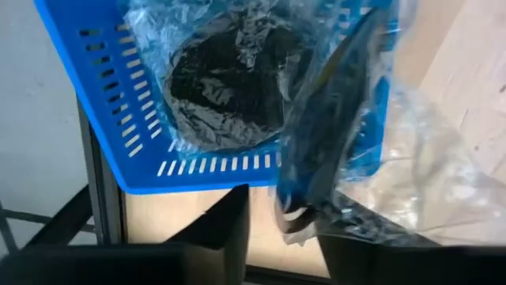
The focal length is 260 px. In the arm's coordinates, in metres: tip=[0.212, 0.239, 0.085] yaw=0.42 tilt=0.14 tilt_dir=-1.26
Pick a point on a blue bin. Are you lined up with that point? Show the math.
Blue bin: at (92, 38)
Where the gripper would land: (271, 114)
Error right in the image ~ -0.097 m
Error up in the image ~ 0.055 m
Image right, in the arm's axes = (cos(yaw), sin(yaw)) = (cos(0.42), sin(0.42)) = (0.913, 0.408)
Image up, in the arm's axes = (-sin(yaw), cos(yaw)) = (-0.408, 0.913)
Move = error right * image right + error up * image up = -0.097 * (0.913, 0.408) + 0.055 * (-0.408, 0.913) = (-0.111, 0.011) m
New position = tip + move = (0.212, 0.239) + (-0.111, 0.011) = (0.101, 0.250) m
Length of the move = sqrt((-0.111)**2 + 0.011**2) = 0.112 m
Lined up (within 0.02 m)? 0.112 >= 0.02, so no
